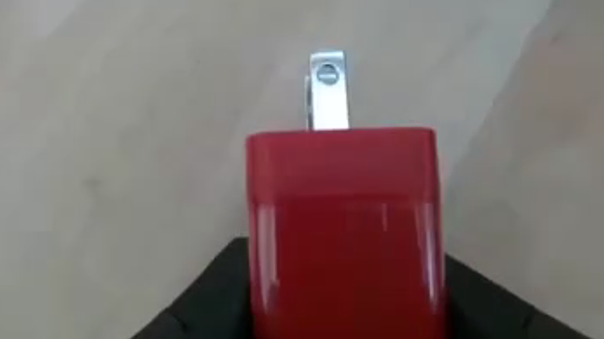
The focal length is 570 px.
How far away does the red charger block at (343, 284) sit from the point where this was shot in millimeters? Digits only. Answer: 76
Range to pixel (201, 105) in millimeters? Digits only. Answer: 129
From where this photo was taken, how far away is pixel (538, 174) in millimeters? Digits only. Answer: 130
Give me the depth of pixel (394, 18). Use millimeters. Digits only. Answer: 133
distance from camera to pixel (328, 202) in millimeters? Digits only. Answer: 77
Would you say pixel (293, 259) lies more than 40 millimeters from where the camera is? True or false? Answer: True
